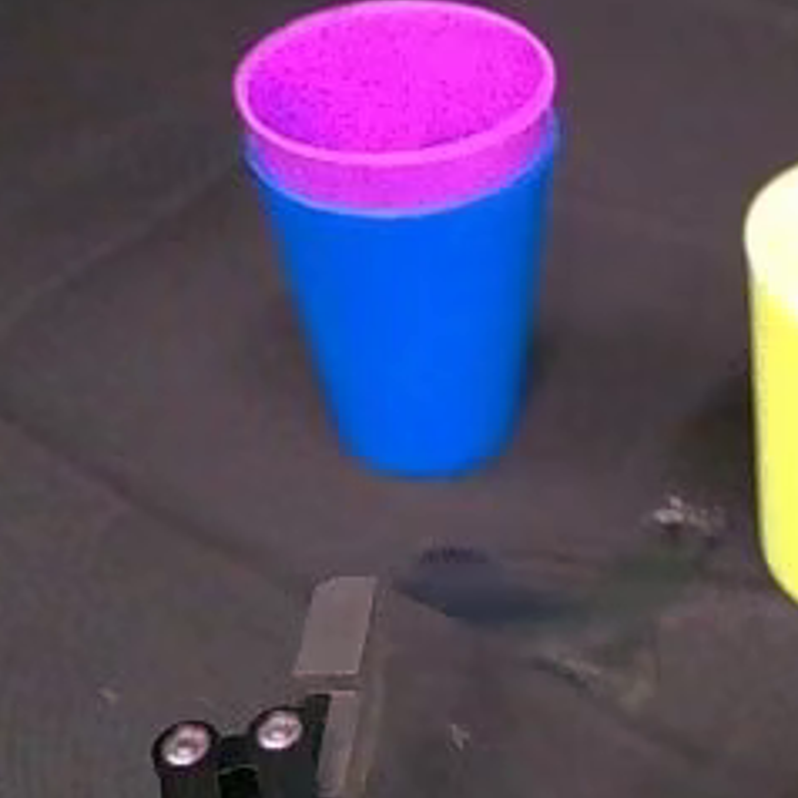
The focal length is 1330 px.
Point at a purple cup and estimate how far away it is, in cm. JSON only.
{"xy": [377, 102], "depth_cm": 29.6}
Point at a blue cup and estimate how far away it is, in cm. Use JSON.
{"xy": [414, 303], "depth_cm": 26.2}
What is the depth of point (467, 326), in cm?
27.2
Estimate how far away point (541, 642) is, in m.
0.266
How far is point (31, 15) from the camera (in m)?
0.488
